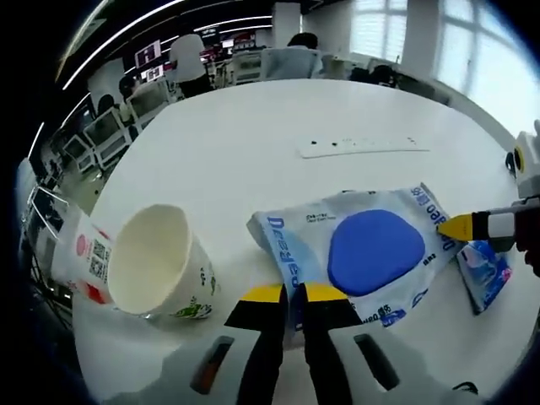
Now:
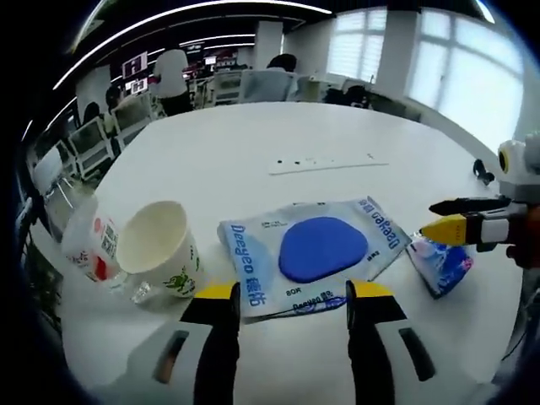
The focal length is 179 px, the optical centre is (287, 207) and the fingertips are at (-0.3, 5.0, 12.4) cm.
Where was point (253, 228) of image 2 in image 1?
[295, 222]
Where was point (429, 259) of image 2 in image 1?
[478, 270]
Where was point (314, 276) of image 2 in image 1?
[369, 287]
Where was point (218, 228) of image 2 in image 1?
[250, 222]
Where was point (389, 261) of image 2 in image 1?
[443, 267]
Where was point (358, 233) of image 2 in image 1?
[413, 230]
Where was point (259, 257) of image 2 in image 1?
[304, 263]
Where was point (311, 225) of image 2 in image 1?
[363, 220]
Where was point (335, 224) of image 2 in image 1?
[389, 219]
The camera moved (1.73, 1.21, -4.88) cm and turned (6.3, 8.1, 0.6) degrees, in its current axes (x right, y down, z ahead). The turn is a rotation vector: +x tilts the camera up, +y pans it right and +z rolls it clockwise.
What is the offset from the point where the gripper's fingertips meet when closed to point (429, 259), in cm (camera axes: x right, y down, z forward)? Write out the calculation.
Match in image 1: (478, 270)
Lens distortion: too large to triangulate
Depth by eye ≈ 16.6 cm
Right of the camera ≈ 18.1 cm
Down from the camera ≈ 6.5 cm
Offset = (right, down, depth) − fingertips = (18.1, 6.5, 16.6) − (-0.3, 5.0, 12.4) = (18.4, 1.5, 4.2) cm
Between the fingers? no
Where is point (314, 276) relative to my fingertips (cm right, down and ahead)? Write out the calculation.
Match in image 1: (369, 287)
Lens distortion: too large to triangulate
Depth by eye ≈ 17.0 cm
Right of the camera ≈ 2.7 cm
Down from the camera ≈ 6.9 cm
Offset = (right, down, depth) − fingertips = (2.7, 6.9, 17.0) − (-0.3, 5.0, 12.4) = (3.0, 1.9, 4.6) cm
Between the fingers? no
